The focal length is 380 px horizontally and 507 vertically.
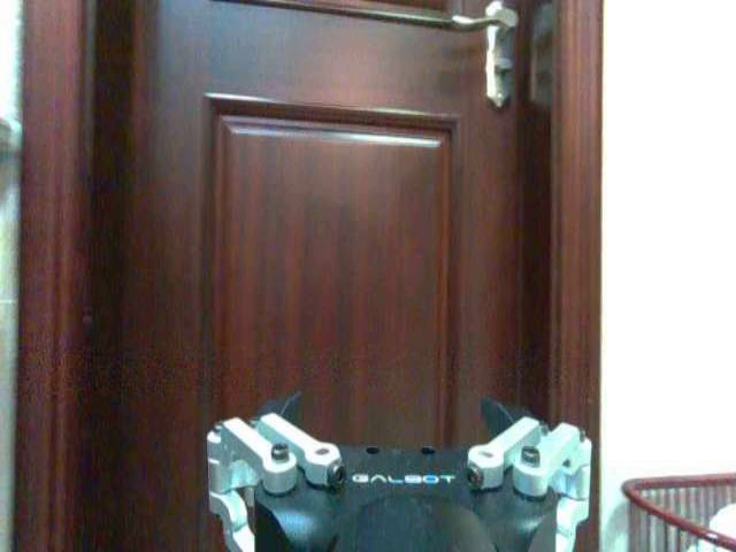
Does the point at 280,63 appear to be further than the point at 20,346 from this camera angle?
Yes

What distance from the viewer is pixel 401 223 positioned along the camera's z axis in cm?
66.8

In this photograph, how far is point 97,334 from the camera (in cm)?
52.8

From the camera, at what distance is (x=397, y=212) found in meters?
0.67

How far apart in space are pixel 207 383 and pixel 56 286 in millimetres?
226

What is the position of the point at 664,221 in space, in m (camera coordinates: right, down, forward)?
(0.460, -0.068, 0.584)

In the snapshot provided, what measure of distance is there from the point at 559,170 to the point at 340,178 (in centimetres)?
35.8

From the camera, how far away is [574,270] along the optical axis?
0.58 meters

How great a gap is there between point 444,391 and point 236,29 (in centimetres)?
59.0

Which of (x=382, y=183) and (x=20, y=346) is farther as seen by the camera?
(x=382, y=183)

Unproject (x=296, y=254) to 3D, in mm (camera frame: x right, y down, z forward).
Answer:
(-130, -31, 639)

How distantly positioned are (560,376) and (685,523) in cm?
22.2

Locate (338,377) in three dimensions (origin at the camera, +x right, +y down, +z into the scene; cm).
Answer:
(-5.8, 12.8, 64.7)

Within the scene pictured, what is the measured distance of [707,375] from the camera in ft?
1.92

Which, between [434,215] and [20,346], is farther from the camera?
[434,215]

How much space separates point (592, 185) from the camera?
58.4 centimetres

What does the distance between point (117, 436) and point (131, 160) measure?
12.84 inches

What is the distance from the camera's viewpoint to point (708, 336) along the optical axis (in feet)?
1.93

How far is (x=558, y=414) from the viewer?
0.58 meters

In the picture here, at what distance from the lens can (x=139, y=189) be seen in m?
0.60

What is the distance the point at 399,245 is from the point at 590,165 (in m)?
0.32
